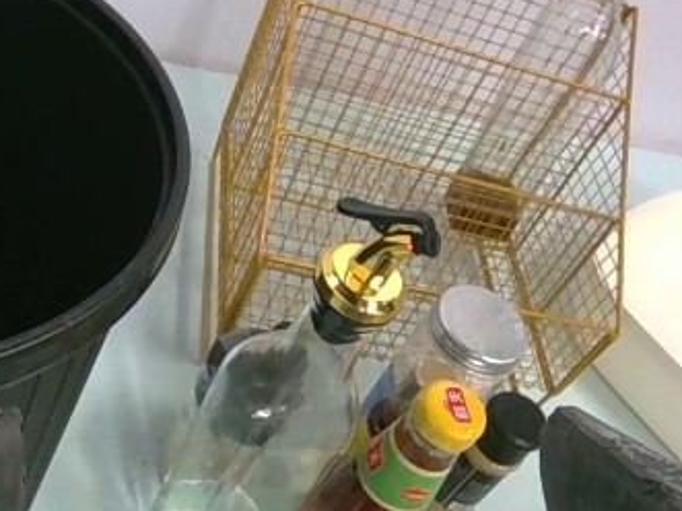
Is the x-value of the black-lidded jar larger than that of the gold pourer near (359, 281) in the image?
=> yes
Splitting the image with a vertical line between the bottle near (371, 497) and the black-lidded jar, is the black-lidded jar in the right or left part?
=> right
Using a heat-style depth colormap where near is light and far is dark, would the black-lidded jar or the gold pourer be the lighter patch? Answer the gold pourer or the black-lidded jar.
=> the gold pourer
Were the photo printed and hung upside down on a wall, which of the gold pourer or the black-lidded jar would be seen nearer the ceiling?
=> the black-lidded jar
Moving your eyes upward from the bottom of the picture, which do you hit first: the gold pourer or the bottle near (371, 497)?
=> the bottle
